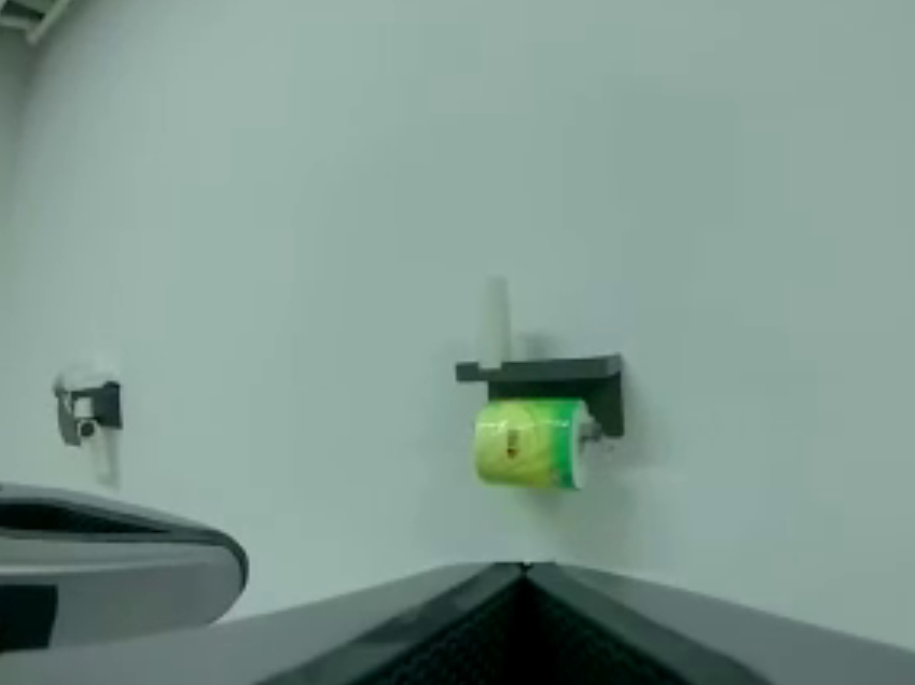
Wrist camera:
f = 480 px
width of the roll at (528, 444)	11.7cm
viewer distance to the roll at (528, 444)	47.7cm
